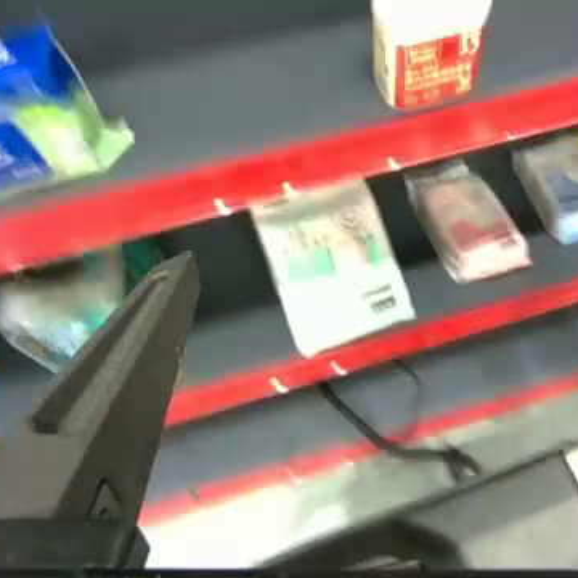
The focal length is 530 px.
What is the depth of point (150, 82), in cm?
46.5
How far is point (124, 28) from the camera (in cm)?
50.8
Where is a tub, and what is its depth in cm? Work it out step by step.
Location: (427, 48)
Edges: (373, 55), (480, 55)
Size in pixels = 480 - 373 = 107 px
Actual size ~ 8.5 cm
Distance from the camera = focal length * actual size / size in pixels = 530 * 8.5 / 107 = 42.1 cm
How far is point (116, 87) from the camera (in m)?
0.464
